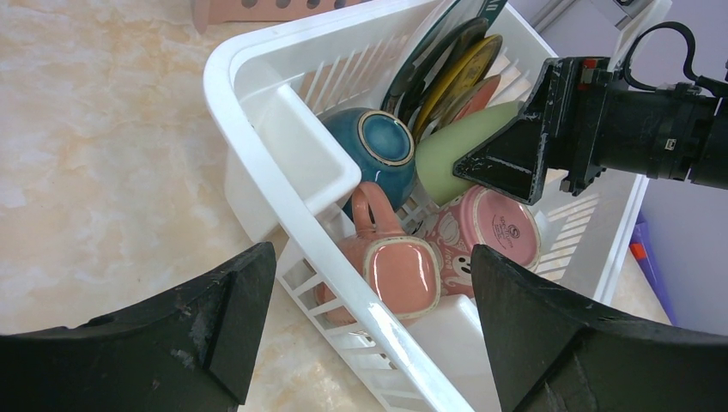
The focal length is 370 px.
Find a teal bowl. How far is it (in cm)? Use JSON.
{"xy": [367, 130], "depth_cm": 34.3}
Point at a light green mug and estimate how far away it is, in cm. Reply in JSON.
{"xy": [458, 137], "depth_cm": 32.7}
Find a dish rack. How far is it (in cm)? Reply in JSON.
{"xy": [309, 68], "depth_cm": 29.1}
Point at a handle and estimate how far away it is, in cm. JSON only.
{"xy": [370, 199], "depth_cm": 26.5}
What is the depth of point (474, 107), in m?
0.423
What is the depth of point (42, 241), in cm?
25.9
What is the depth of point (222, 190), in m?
0.337
